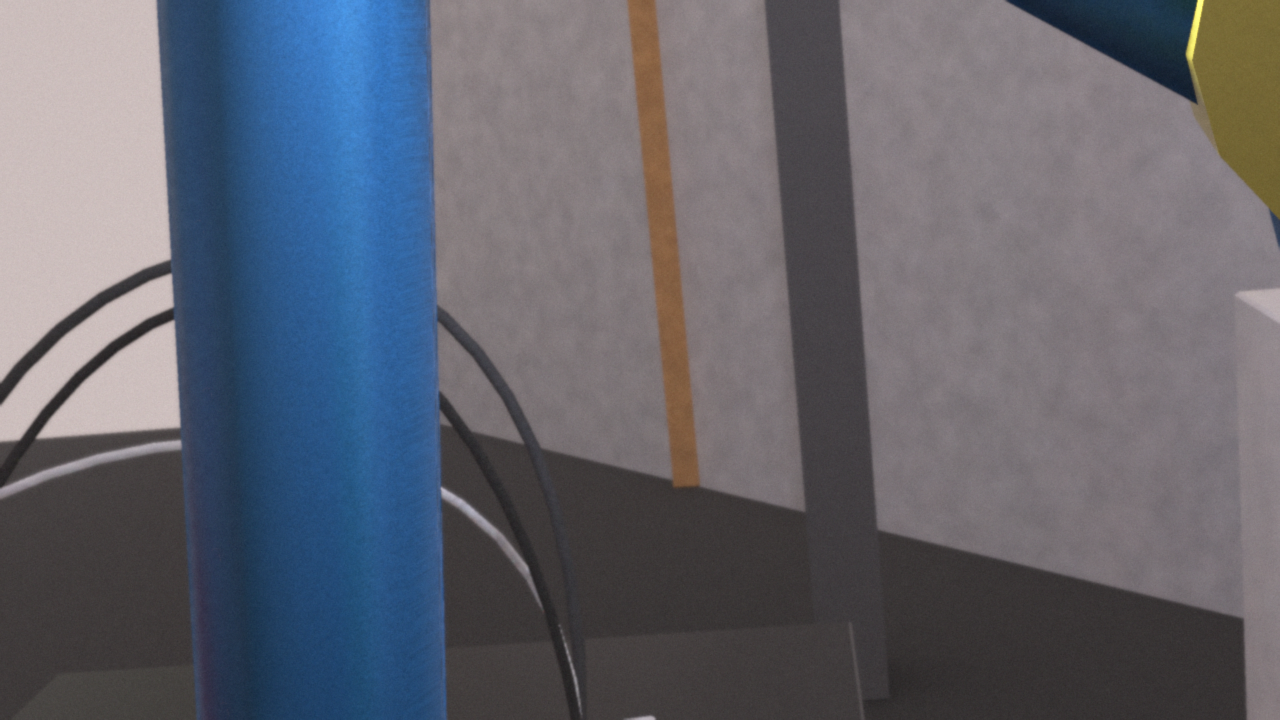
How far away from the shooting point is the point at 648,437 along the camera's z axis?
4.256 meters

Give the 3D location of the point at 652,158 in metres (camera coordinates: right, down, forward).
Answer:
(0.029, -0.460, 3.980)

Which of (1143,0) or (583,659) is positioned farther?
(583,659)

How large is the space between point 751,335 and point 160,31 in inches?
132.69

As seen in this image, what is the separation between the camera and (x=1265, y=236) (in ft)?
9.202

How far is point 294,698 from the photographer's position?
54.1 centimetres

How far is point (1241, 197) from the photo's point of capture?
2.826 m

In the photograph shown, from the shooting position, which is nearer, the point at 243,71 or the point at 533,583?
the point at 243,71

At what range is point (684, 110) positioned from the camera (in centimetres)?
390.3

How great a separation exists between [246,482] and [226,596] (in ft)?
0.130

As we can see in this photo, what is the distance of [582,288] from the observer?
4355 millimetres

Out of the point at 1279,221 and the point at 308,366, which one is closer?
the point at 1279,221

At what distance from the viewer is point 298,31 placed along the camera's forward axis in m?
0.498

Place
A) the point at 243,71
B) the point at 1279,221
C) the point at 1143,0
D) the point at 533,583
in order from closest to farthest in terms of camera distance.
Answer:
the point at 1143,0 → the point at 1279,221 → the point at 243,71 → the point at 533,583

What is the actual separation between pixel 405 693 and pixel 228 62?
205mm

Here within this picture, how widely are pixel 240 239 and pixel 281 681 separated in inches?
5.45

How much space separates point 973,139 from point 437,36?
188.5cm

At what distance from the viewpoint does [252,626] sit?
53.9cm

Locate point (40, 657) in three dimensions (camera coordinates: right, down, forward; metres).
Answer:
(-1.163, 0.577, 3.380)

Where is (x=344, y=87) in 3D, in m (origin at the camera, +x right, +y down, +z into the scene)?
(-0.086, -0.079, 0.505)

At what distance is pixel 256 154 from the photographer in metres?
0.505

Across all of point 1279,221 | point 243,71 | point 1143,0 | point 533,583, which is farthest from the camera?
point 533,583

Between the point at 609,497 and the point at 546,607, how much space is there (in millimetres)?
3235
